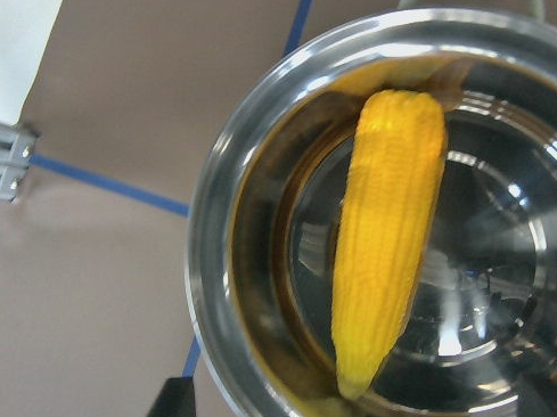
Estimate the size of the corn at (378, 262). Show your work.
Real span ≈ 17.1 cm
Edges: (353, 398), (410, 91)
Span in pixels = √((410 - 353)² + (398 - 91)²) = 312 px
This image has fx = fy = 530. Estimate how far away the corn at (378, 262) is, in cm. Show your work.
Depth = focal length · real span / span in pixels = 530 · 17.1 / 312 = 29.0 cm
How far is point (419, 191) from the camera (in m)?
0.28
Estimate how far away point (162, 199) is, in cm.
42.4
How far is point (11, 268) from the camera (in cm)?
45.9
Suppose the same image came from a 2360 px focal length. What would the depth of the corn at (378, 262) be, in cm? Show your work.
Depth = focal length · real span / span in pixels = 2360 · 17.1 / 312 = 129.3 cm
